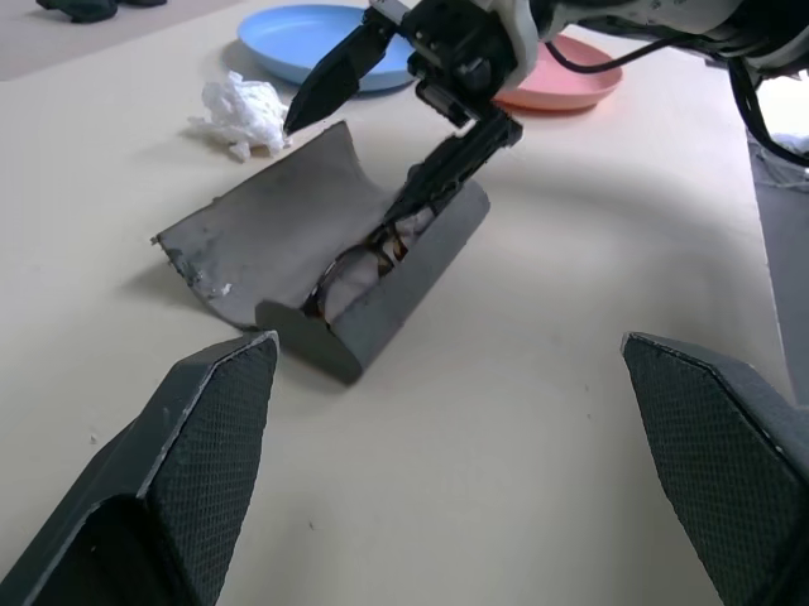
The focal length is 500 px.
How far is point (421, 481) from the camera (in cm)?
19.5
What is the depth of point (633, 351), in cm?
9.9
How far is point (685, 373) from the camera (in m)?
0.080
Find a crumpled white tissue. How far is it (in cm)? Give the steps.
Pixel: (242, 110)
Edges: (228, 142), (269, 83)
Apparent size = √((269 - 228)² + (142 - 83)²) = 72 px
Physical size ≈ 5.4 cm
Distance from the camera = focal length × physical size / apparent size = 500 × 5.4 / 72 = 37.5 cm
